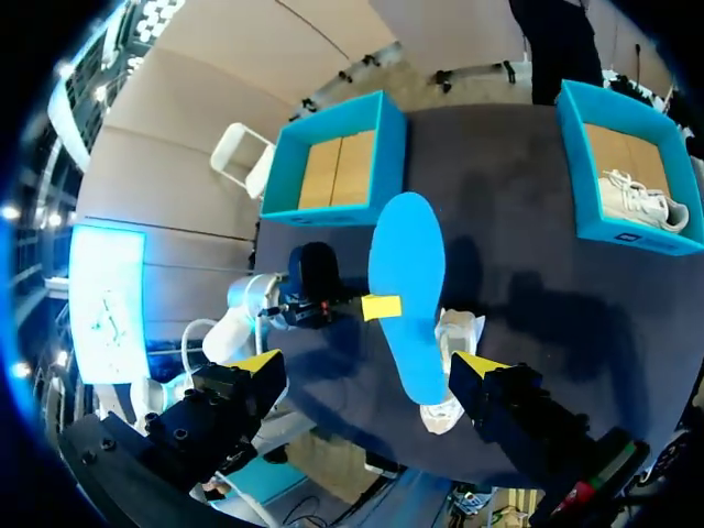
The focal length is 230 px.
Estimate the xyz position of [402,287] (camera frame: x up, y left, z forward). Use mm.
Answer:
(-18, -36, 242)

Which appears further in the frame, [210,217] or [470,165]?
[210,217]

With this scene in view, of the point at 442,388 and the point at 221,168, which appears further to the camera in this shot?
the point at 221,168

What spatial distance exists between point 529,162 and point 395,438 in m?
0.747

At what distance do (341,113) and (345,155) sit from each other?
0.136 metres

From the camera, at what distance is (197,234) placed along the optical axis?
147.1 cm

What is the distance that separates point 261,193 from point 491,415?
179.3 cm

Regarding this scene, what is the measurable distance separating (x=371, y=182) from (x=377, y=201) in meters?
0.043

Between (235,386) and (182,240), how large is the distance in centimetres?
191.4

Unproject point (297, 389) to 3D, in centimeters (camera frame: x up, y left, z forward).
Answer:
(-40.6, 23.9, 68.8)

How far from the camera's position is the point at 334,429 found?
59.9 centimetres

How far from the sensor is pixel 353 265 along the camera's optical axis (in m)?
0.593

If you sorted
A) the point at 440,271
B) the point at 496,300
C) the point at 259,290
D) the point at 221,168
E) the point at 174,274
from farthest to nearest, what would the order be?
1. the point at 221,168
2. the point at 174,274
3. the point at 496,300
4. the point at 259,290
5. the point at 440,271

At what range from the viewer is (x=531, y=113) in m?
0.355

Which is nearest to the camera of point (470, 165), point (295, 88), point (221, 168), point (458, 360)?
point (458, 360)

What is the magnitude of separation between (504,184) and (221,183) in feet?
6.456

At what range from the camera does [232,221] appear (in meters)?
1.742

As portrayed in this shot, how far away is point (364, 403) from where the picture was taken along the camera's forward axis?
0.551 meters

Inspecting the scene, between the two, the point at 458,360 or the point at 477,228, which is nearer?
the point at 458,360

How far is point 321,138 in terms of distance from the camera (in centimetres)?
64.8

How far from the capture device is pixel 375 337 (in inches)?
21.62

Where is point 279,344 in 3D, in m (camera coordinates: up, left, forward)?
(-0.260, 0.307, 0.739)

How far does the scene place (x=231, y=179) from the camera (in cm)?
162.3
